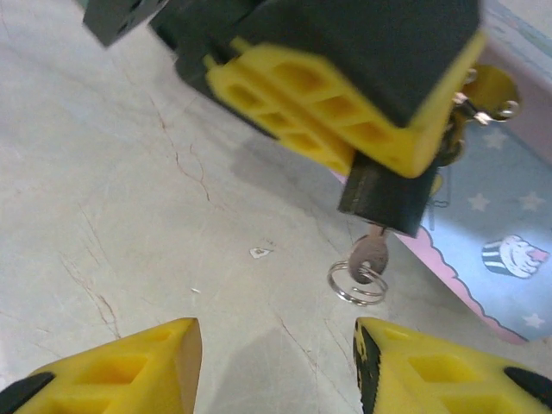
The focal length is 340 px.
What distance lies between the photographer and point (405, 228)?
0.10m

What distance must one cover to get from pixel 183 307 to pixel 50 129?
0.12m

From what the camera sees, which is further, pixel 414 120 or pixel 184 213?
pixel 184 213

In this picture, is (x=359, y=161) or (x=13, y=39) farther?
(x=13, y=39)

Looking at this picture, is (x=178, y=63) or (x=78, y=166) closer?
(x=178, y=63)

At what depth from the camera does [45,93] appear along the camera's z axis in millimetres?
183

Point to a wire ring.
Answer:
(355, 285)

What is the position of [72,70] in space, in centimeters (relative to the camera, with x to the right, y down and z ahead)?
(-11.6, -8.0, 19.4)

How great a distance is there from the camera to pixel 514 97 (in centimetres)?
10.6

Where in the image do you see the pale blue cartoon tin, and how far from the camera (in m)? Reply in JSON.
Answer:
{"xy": [504, 194], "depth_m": 0.121}

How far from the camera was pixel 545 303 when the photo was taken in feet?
0.40

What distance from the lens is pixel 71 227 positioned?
0.503 feet

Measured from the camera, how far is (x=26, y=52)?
0.633 feet

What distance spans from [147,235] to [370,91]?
0.421ft

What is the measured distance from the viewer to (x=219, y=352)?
143mm

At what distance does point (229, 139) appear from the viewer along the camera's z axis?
0.20m

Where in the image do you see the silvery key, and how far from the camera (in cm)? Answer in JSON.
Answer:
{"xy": [369, 255], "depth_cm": 11.0}

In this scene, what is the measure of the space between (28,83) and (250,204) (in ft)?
0.46

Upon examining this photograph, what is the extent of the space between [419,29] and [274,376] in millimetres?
135

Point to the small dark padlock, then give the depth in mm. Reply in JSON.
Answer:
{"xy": [385, 197], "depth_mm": 98}

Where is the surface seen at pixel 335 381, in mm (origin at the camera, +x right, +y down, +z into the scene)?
(28, 76, 148)
